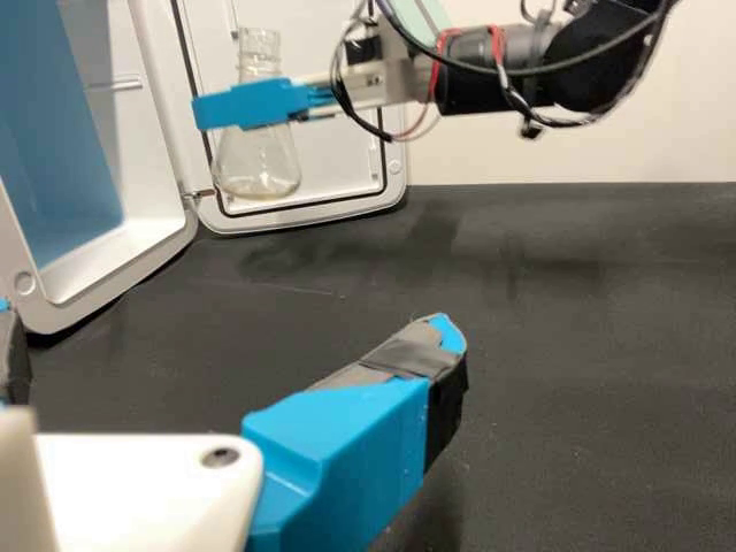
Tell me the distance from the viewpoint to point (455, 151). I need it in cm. 74.0
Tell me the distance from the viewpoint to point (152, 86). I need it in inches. 22.7
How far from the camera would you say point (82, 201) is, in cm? 58.5
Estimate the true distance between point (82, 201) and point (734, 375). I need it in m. 0.623
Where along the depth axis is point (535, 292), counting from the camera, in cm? 44.2
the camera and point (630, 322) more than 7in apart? yep
